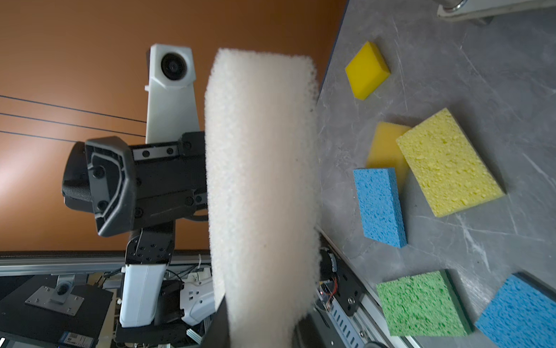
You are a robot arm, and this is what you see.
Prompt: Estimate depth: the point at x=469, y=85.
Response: ~34.7 cm

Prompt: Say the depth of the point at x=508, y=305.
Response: ~28.5 cm

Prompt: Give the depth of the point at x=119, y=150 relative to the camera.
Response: ~13.4 cm

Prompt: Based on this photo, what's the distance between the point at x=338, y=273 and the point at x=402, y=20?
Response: ~48.3 cm

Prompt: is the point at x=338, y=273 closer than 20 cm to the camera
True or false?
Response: False

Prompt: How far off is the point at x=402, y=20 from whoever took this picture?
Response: ~45.1 cm

